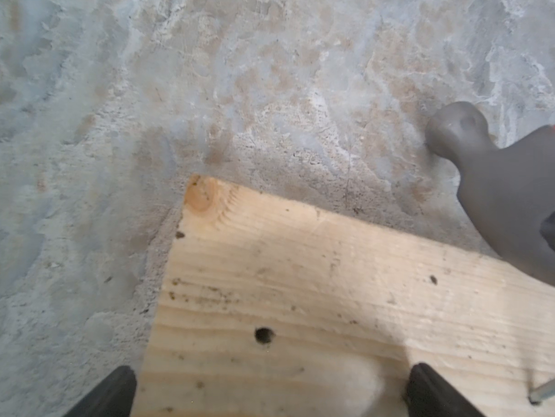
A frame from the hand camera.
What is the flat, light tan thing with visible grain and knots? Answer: It is a piece of wood, such as a board or plank.
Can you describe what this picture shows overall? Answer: A pale piece of wood with knots and dark marks lies on a mottled grey, rough-looking surface. A smooth grey object with a rounded knob at its end reaches in from the right. Two dark gripper tips show along the bottom edge, and a bit of metal is visible at the lower right.
Check: the wooden block at (320, 284) nearer than 61 mm to camera? (Y/N) Answer: N
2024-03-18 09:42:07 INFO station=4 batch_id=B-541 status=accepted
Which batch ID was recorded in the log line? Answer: The batch ID recorded is B-541.
Could you estimate how far the point at (140, 201) is from the camera? Answer: 128 mm
Which object lies further away from the lens, the point at (40, 319) or the point at (307, 330)? Answer: the point at (40, 319)
Need to know the nearer one: the point at (237, 36) or the point at (411, 99). Answer: the point at (237, 36)
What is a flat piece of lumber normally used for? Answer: Building or woodworking
